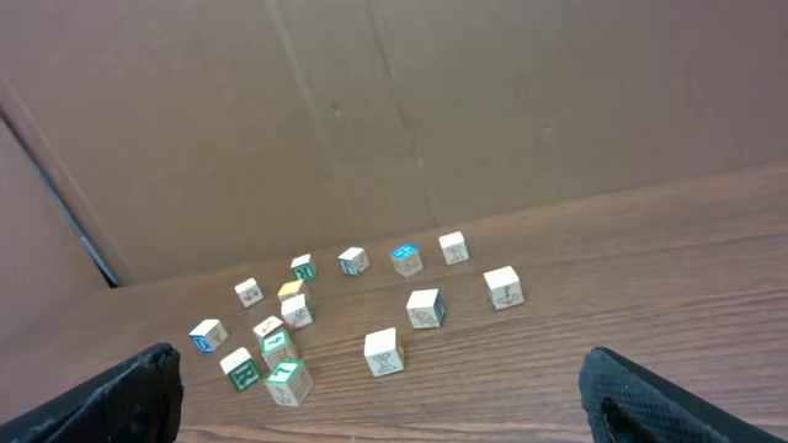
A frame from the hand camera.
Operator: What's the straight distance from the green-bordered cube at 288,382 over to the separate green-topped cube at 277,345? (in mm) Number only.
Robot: 69
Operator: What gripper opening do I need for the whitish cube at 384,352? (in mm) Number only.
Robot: 34
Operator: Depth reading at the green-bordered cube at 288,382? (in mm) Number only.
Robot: 371
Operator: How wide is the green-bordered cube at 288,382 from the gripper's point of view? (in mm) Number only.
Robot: 41
